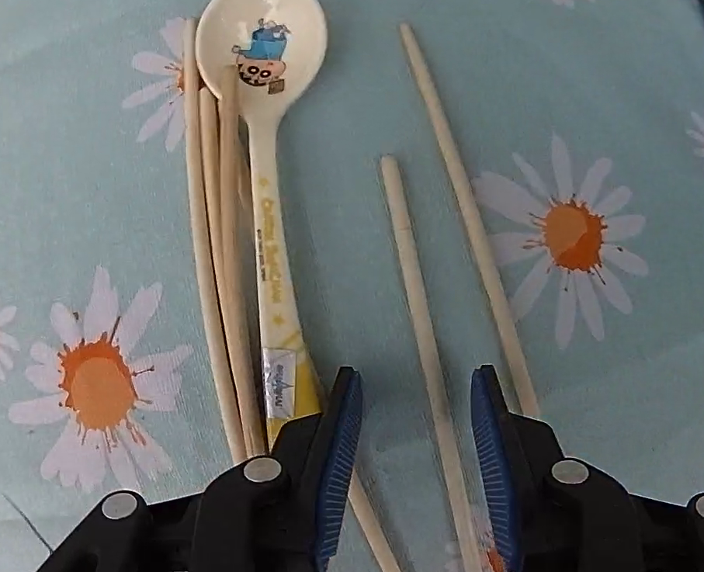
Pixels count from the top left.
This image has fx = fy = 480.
Which is farther away in this picture, pixel 115,500 or the loose chopstick at 418,303?
Answer:
The loose chopstick at 418,303, I'd say.
Need depth of pixel 566,473 from the camera.
Answer:
The depth is 7.4 cm.
For the log: distance between pixel 241,372 and the loose chopstick at 418,303?
Answer:
That's roughly 5.3 cm.
How far does the camera sit from pixel 384,374?
Answer:
That's 13.2 cm.
Tell me the distance from the viewpoint to pixel 671,227.
Answer:
Close to 14.3 cm.
Camera distance of pixel 534,116?
Answer:
About 14.7 cm from the camera.
